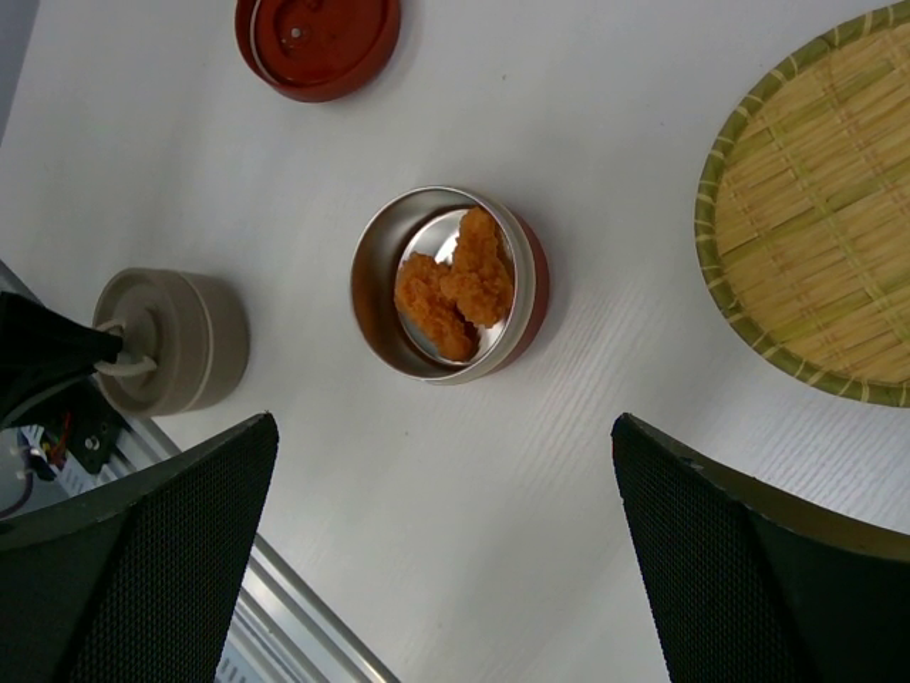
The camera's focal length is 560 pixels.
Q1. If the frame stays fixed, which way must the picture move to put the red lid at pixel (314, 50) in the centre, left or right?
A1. Right.

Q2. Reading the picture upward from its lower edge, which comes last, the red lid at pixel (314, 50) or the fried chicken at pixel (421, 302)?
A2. The red lid.

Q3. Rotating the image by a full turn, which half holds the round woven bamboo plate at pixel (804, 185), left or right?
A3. Right.

